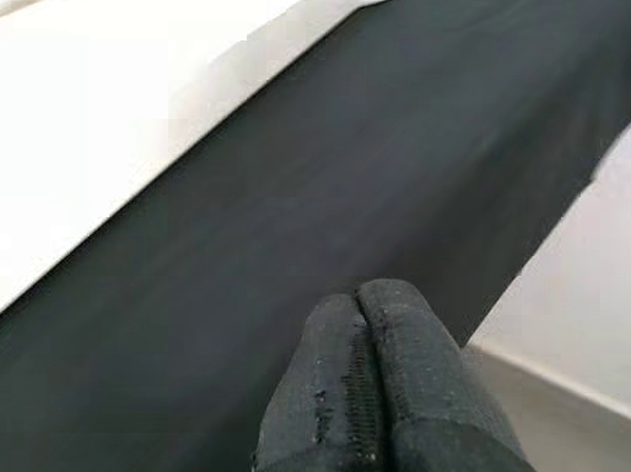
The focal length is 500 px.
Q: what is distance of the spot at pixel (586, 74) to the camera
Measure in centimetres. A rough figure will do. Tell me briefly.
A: The estimated depth of the spot at pixel (586, 74) from the camera is 30 centimetres.
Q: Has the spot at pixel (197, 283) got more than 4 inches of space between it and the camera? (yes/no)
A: Yes
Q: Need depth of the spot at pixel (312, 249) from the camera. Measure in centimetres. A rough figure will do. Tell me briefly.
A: Looking through the camera, the spot at pixel (312, 249) is about 21 centimetres away.
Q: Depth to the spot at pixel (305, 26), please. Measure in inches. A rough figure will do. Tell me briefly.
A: The depth of the spot at pixel (305, 26) is 13 inches.
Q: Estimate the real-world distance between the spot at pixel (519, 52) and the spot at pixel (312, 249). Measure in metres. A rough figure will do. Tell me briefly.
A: Between the spot at pixel (519, 52) and the spot at pixel (312, 249), the distance is 0.19 metres.
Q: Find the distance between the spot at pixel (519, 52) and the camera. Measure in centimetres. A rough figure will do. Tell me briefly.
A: The spot at pixel (519, 52) sits 30 centimetres from the camera.
